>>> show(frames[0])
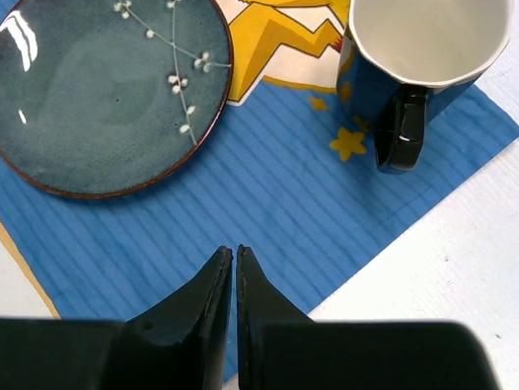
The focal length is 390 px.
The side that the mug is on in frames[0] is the right.
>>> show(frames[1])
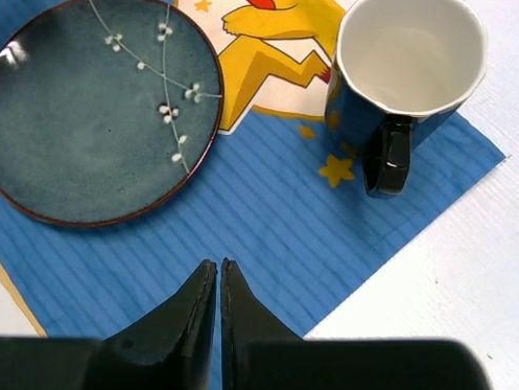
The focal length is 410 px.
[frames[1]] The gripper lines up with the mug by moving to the right.
